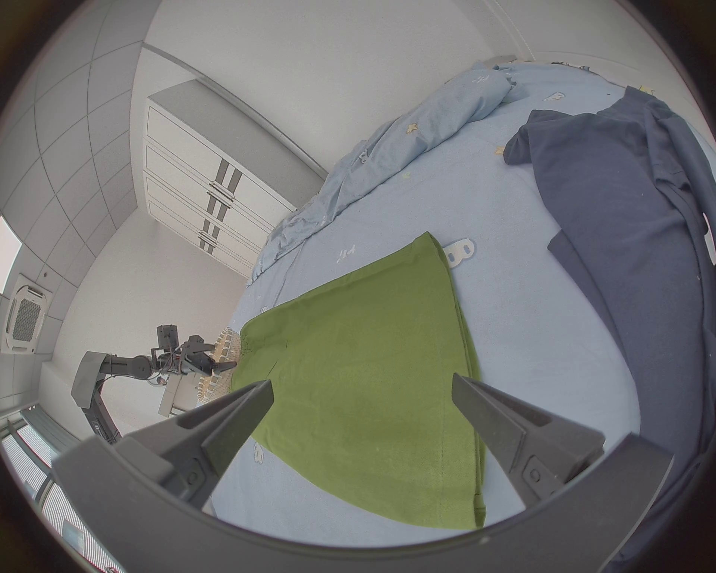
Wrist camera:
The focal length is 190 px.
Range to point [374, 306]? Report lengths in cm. 23.4
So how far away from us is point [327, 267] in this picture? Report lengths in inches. 16.5
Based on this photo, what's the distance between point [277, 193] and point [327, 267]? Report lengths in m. 1.106
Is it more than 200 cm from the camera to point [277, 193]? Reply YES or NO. NO
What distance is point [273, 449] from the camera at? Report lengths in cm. 19.7
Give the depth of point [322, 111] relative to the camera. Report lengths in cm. 109.2
